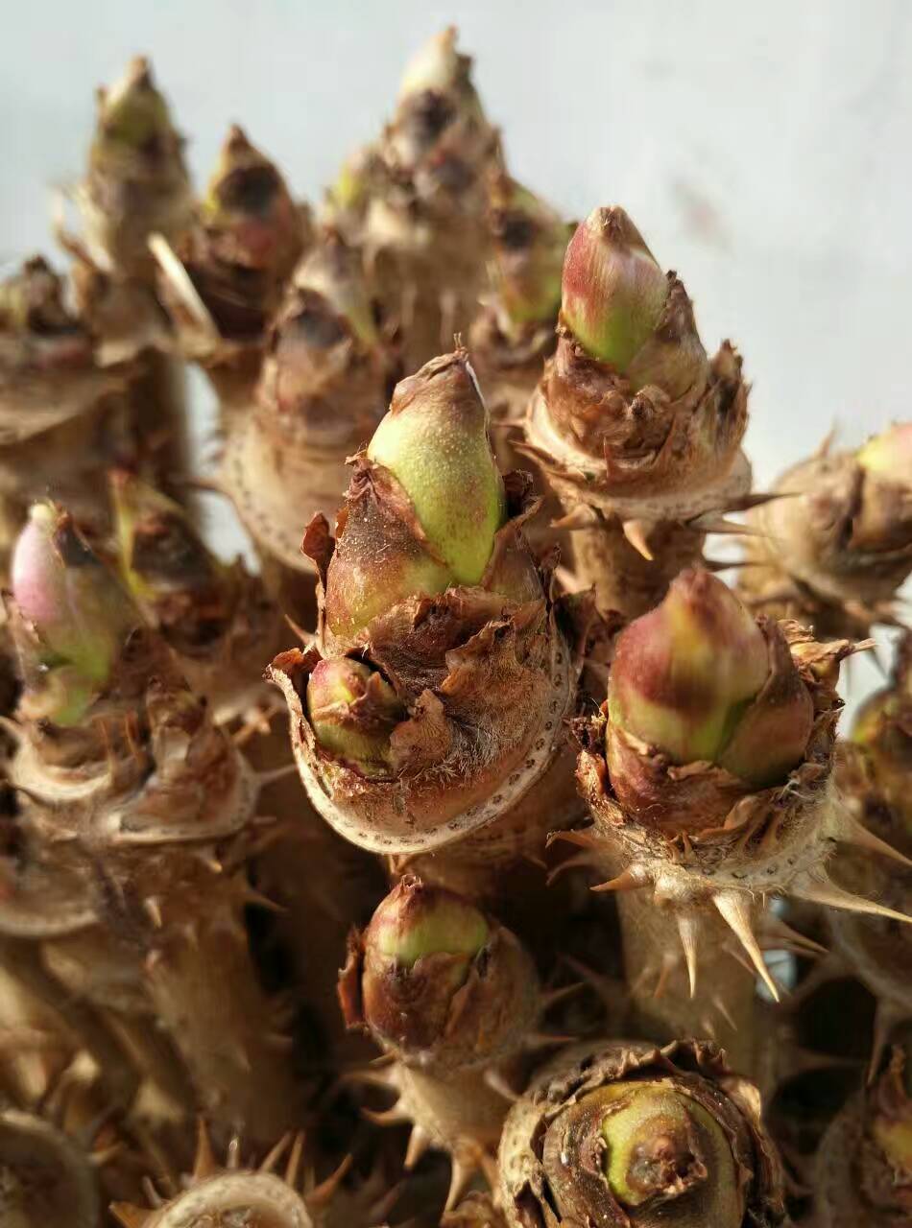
distance between the pink-tinged bud at x=706, y=689 and the brown scaly bud at x=434, y=624:
1.2 in
distance between the thick stalk at x=219, y=1008 and the out-of-focus bud at x=66, y=614:
2.7 in
distance between the point at x=130, y=765 and the pointed bud at x=446, y=461:
2.8 in
distance between the point at x=327, y=539 and the point at x=514, y=499:
0.9 in
depth of the pink-tinged bud at x=706, y=689:
7.6 in
farther item, the brown scaly bud at x=434, y=624 vs the out-of-focus bud at x=66, y=614:
the out-of-focus bud
